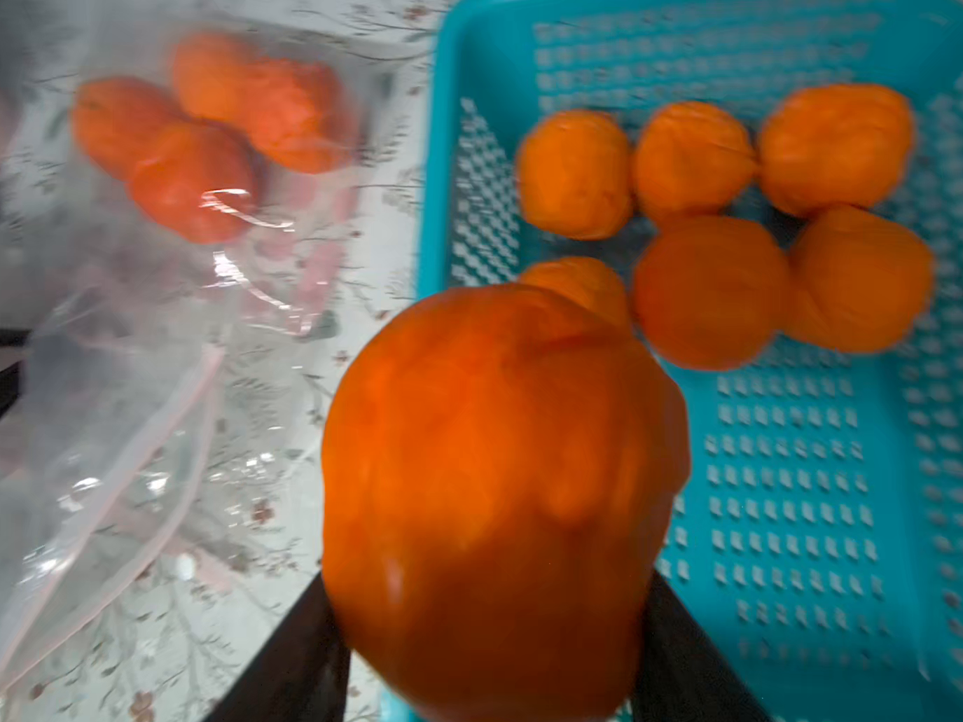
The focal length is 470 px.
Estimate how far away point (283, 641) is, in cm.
7.2
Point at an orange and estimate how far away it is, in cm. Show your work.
Location: (835, 141)
Edge pixels: (826, 86), (844, 204)
Apparent size = √((844 - 826)² + (204 - 86)²) = 119 px
Physical size ≈ 5.8 cm
Depth = focal length × physical size / apparent size = 470 × 5.8 / 119 = 22.9 cm
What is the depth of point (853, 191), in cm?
23.5
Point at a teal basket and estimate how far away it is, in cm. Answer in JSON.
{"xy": [924, 554], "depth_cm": 22.4}
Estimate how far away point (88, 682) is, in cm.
29.0
